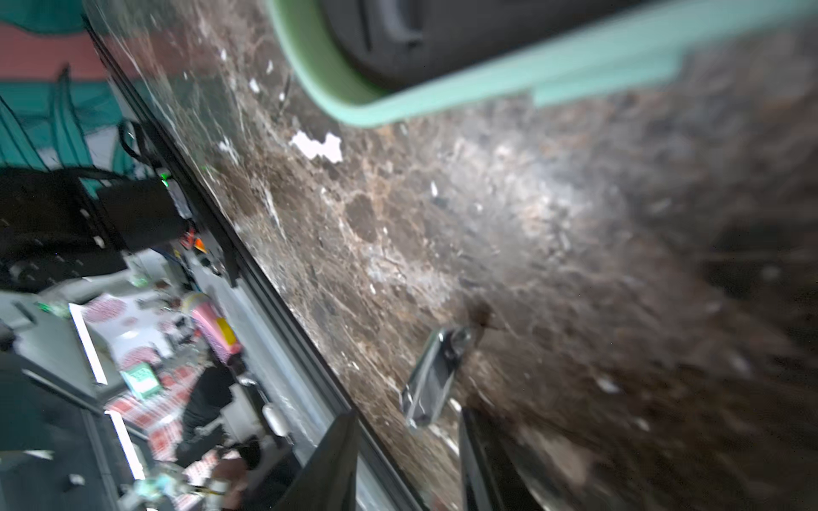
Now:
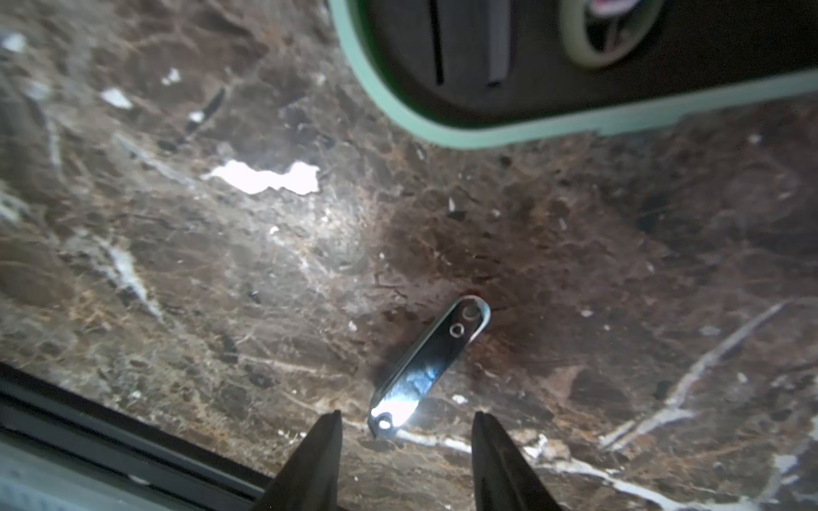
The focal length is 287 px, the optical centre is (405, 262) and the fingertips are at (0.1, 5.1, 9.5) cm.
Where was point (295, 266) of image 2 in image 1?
[336, 223]
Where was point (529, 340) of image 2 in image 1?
[526, 382]
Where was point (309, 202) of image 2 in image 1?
[338, 170]
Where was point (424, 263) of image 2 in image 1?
[416, 248]
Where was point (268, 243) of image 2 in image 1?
[322, 201]
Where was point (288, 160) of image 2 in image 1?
[324, 132]
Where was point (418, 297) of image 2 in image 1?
[414, 281]
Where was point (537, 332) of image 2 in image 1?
[535, 376]
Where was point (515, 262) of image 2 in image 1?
[503, 276]
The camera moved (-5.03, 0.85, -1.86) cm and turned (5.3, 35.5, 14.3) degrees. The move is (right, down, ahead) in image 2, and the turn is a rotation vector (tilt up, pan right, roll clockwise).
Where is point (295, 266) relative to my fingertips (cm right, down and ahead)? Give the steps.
In image 1: (336, 223)
Lens distortion: small
With the camera's turn undone = (336, 223) rotated by (-5.3, -35.5, -14.3) degrees = (69, 295)
Shift in x = 69 - 295 = -226 px
Pixels from centre = 69 - 405 = -336 px
Depth = (focal length * move right - pixels from centre * move ahead) / shift = (287 * (-5.03) - (-336) * (-1.86)) / (-226) = (-1443.61 - 624.96) / (-226) = -2068.57 / (-226) = 9.2 cm
Right of the camera = (x - centre x) * depth / focal length = (295 - 405) * 9.2 / 287 = -3.5 cm
Down from the camera = (y - centre y) * depth / focal length = (266 - 262) * 9.2 / 287 = 0.1 cm
Offset = (right, down, depth) - fingertips = (-3.5, 0.1, 9.2) - (0.1, 5.1, 9.5) = (-3.6, -5.0, -0.3) cm
Between the fingers? no
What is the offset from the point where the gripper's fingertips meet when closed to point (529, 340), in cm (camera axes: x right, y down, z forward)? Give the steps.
In image 1: (526, 382)
Lens distortion: small
With the camera's turn undone = (526, 382) rotated by (-5.3, -35.5, -14.3) degrees = (371, 392)
Shift in x = 371 - 529 = -158 px
Pixels from centre = 371 - 405 = -34 px
Depth = (focal length * move right - pixels from centre * move ahead) / shift = (287 * (-5.03) - (-34) * (-1.86)) / (-158) = (-1443.61 - 63.24) / (-158) = -1506.85 / (-158) = 9.5 cm
Right of the camera: about 4.1 cm
Down from the camera: about 2.4 cm
Offset = (right, down, depth) - fingertips = (4.1, 2.4, 9.5) - (0.1, 5.1, 9.5) = (4.0, -2.7, 0.0) cm
Between the fingers? no
